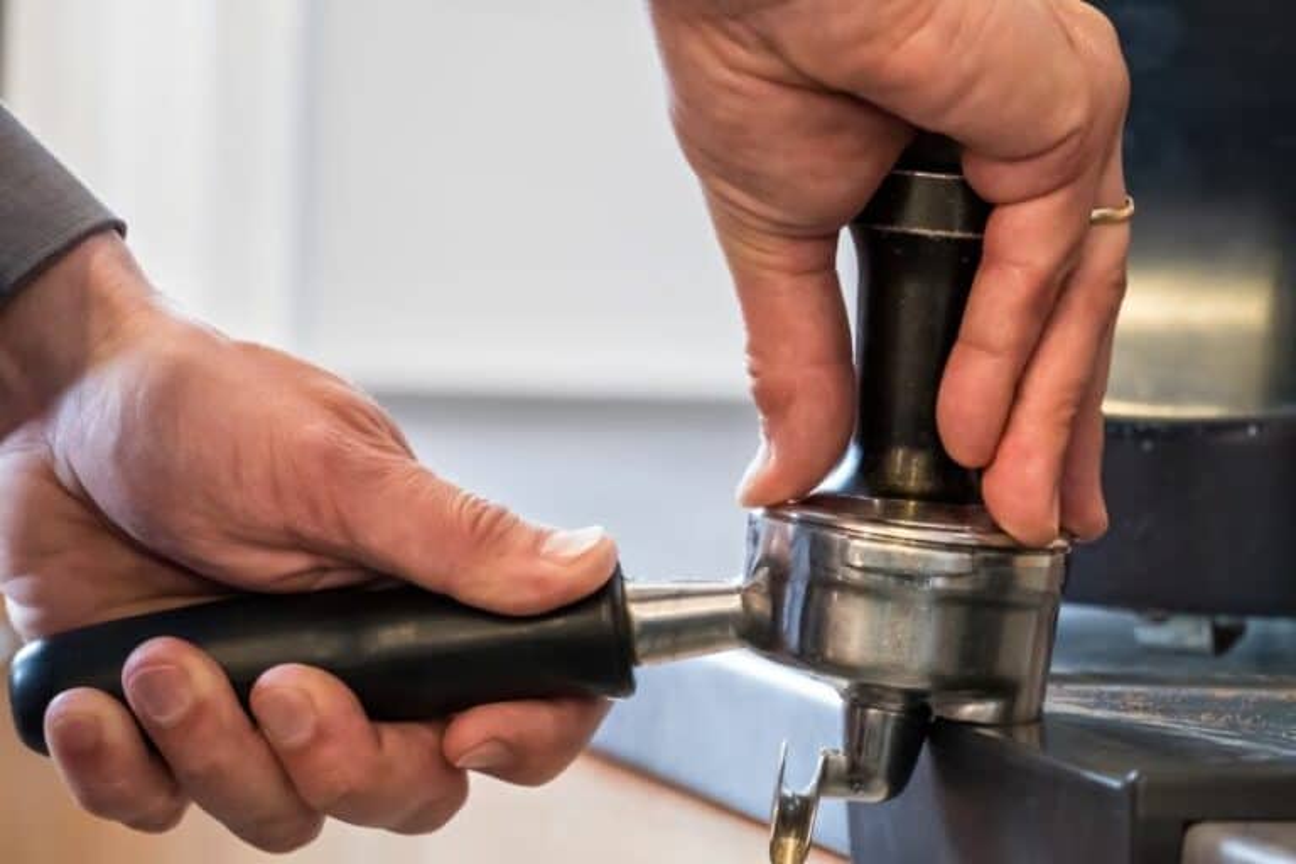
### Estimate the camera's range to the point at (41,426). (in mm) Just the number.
754

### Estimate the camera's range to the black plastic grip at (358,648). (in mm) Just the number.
619

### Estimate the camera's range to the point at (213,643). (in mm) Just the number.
628

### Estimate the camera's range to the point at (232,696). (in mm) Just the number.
632

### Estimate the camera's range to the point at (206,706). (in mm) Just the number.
628

